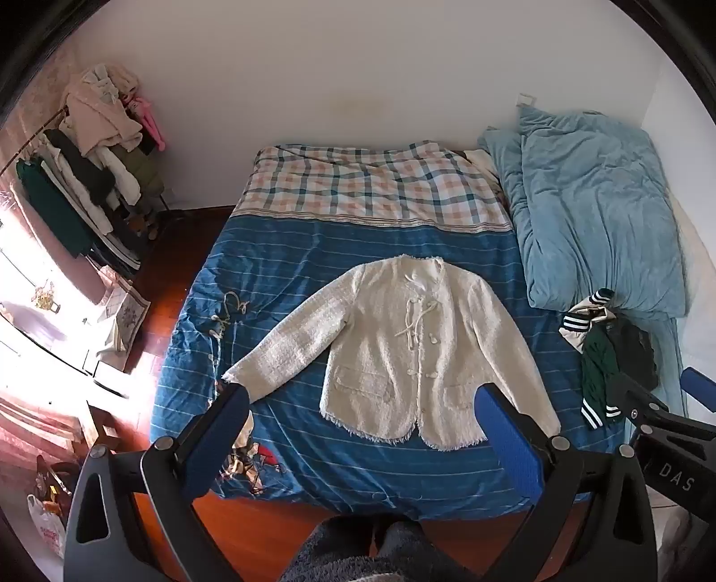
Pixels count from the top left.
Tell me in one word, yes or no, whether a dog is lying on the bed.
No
Point (151, 285) farther than point (517, 370) by?
89.0 centimeters.
Assess if point (300, 497) is at a larger distance from the camera than the blue striped bedspread at (278, 251). (yes/no)
No.
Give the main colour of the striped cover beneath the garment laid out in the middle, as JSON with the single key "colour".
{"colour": "blue"}
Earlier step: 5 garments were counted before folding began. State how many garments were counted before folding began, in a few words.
5 garments
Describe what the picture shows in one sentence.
A cream jacket is spread out on a bed, with bedding and dark clothing to the right, a rack of clothes to the left, and black gripper arms with blue pads in the foreground.
Compute the depth of point (370, 254) in camera coordinates.
106.1 centimeters.
Give the depth of the cream tweed button-front jacket at (416, 354) relative to the camera.
85.4 centimeters.
